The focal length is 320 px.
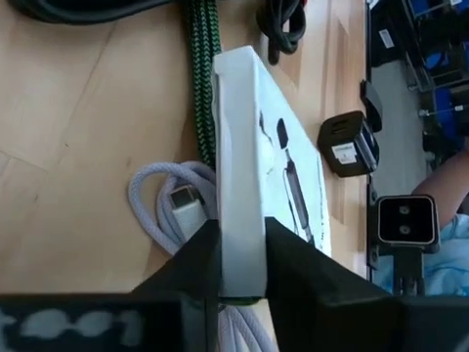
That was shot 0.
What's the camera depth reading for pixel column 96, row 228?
The camera sees pixel column 96, row 228 at a depth of 9.7 cm.

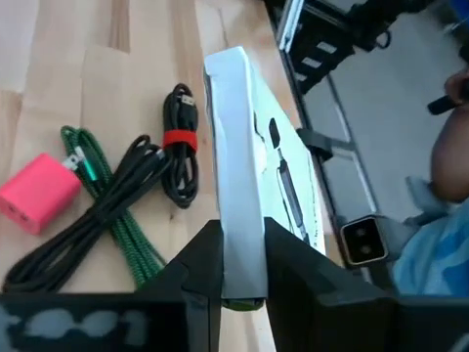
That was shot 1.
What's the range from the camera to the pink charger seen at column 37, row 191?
The distance from the camera to the pink charger seen at column 37, row 191 comes out to 18.6 cm.

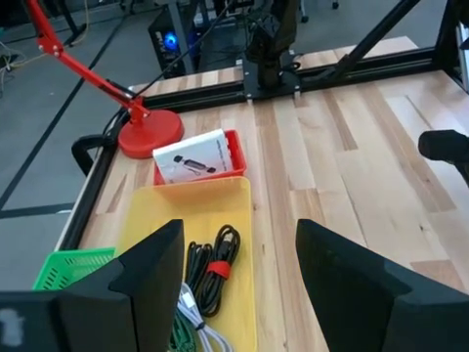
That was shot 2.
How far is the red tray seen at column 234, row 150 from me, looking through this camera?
Seen from the camera, the red tray seen at column 234, row 150 lies at a depth of 57.5 cm.

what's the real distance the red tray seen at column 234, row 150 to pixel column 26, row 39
A string stretched from the red tray seen at column 234, row 150 to pixel column 26, row 39 would measure 540.2 cm.

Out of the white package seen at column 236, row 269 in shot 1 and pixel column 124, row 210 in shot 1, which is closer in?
Of the white package seen at column 236, row 269 in shot 1 and pixel column 124, row 210 in shot 1, the camera is closer to the white package seen at column 236, row 269 in shot 1.

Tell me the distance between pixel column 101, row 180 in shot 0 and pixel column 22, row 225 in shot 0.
In the real scene, pixel column 101, row 180 in shot 0 and pixel column 22, row 225 in shot 0 are separated by 2.6 cm, point to point.

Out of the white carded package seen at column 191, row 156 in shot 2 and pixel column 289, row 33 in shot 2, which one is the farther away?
Depth comparison of the white carded package seen at column 191, row 156 in shot 2 and pixel column 289, row 33 in shot 2: the farther is pixel column 289, row 33 in shot 2.

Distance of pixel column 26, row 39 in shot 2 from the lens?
The camera sees pixel column 26, row 39 in shot 2 at a depth of 451.1 cm.

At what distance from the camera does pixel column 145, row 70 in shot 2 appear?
Judging by eye, pixel column 145, row 70 in shot 2 is 313.0 cm from the camera.

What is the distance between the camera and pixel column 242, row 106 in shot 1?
Pixel column 242, row 106 in shot 1 lies at roughly 10.6 cm from the camera.

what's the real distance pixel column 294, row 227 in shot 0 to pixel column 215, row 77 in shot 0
The distance from pixel column 294, row 227 in shot 0 to pixel column 215, row 77 in shot 0 is 6.7 cm.

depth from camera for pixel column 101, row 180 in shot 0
Pixel column 101, row 180 in shot 0 appears at a camera distance of 10.0 cm.

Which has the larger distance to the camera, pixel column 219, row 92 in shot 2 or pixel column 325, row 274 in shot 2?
Measured from the camera, the farther of pixel column 219, row 92 in shot 2 and pixel column 325, row 274 in shot 2 is pixel column 219, row 92 in shot 2.

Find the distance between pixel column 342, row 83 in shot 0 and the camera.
The distance from the camera to pixel column 342, row 83 in shot 0 comes out to 29.9 cm.

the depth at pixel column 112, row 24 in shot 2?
The distance from the camera to pixel column 112, row 24 in shot 2 comes out to 447.7 cm.

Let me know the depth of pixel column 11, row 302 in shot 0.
The scene depth at pixel column 11, row 302 in shot 0 is 3.3 cm.

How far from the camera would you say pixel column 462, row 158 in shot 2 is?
The image puts pixel column 462, row 158 in shot 2 at a depth of 39.8 cm.

